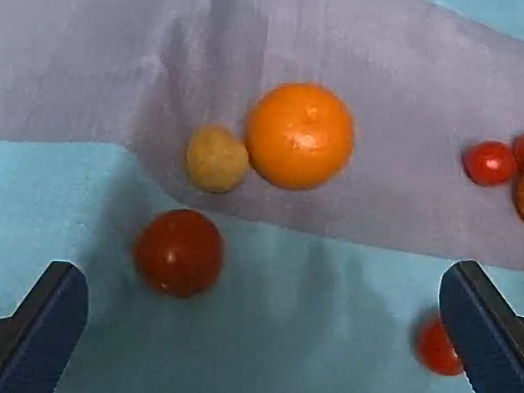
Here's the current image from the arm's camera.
Query: To reach the big orange seen at (301, 135), which vertical direction in the picture must the large red tomato seen at (180, 252) travel?
Result: up
Query: Relative to the small tan fruit seen at (217, 159), how far left/right, up/down and forward/back is the large red tomato seen at (180, 252), using the camera's directions? In mm, please.
Result: left: 10, then down: 31, then back: 33
Query: Imagine someone sliding the small tan fruit seen at (217, 159) over to the big orange seen at (301, 135). Right or left, in the image?
Result: right
Query: In the robot's view, is the large red tomato seen at (180, 252) narrower than 20 mm? Write 1 for yes and 0 for no.
Result: 0
Query: Is the small tan fruit seen at (217, 159) narrower than 10 mm or not? Write 1 for yes and 0 for no.
Result: 0
